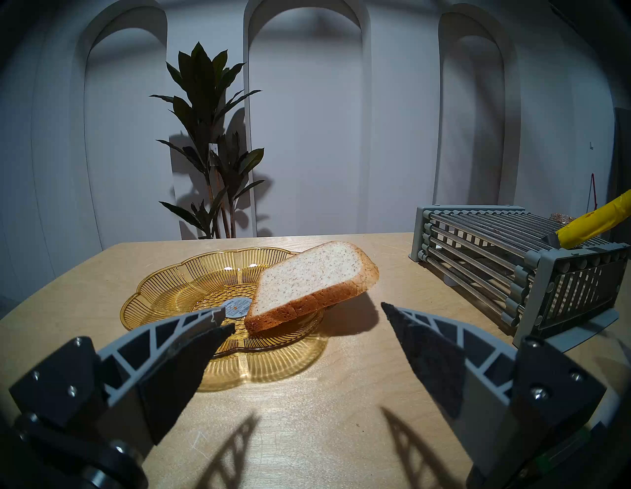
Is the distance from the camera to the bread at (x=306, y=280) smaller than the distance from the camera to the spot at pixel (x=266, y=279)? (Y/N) Y.
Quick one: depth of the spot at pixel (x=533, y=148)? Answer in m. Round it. 1.60 m.
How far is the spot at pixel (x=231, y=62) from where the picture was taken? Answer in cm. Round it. 129 cm.
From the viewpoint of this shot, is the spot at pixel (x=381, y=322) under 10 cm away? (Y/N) N.
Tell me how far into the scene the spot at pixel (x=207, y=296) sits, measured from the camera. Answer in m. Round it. 0.28 m.
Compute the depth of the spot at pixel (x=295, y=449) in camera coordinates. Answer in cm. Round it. 12 cm.
